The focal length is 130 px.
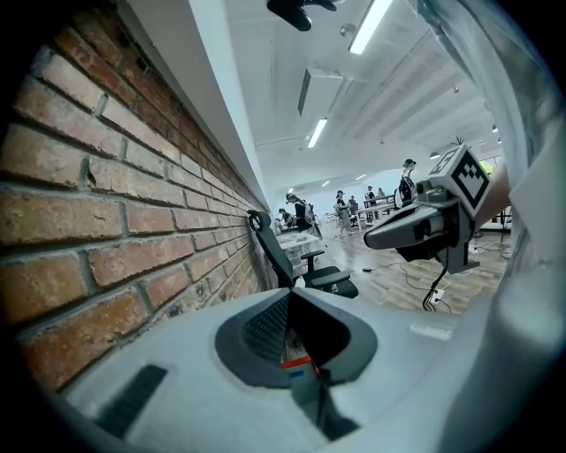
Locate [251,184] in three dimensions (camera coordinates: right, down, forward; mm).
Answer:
(-327, -371, 1240)

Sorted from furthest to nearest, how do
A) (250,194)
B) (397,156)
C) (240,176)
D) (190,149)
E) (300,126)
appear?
(397,156) → (300,126) → (250,194) → (240,176) → (190,149)

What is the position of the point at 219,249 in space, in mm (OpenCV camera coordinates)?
(-229, 95, 434)

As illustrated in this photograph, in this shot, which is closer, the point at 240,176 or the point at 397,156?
the point at 240,176

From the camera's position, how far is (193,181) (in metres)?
0.350

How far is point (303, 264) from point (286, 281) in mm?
640

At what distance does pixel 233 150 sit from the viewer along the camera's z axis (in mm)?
613

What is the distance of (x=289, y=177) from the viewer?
4.049 m

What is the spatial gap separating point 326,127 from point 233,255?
12.691 ft

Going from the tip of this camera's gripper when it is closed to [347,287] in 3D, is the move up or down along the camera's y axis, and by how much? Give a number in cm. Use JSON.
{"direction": "down", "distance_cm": 42.4}

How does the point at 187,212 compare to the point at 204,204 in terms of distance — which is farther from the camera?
the point at 204,204

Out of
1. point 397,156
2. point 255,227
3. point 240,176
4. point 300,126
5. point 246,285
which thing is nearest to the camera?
point 246,285

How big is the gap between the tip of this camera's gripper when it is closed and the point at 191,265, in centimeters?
27.5

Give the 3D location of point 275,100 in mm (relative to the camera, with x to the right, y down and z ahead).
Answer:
(-175, -2130, 1834)

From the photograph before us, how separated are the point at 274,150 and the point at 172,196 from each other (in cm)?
391.9

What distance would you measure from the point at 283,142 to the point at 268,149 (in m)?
0.462

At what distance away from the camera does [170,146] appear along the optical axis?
24.7 cm

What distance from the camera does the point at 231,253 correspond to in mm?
532

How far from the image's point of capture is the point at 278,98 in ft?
5.926

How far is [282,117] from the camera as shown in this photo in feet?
7.494

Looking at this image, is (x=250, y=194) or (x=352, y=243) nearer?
(x=250, y=194)

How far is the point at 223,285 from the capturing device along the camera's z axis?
381 mm

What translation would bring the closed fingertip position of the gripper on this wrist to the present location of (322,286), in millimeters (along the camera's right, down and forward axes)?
(207, 318, 614)

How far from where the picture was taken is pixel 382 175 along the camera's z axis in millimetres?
4428

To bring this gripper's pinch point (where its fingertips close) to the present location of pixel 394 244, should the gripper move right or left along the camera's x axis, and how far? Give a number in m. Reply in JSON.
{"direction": "right", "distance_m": 0.129}

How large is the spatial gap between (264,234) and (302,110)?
7.744ft

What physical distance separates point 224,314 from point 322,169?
4526 mm
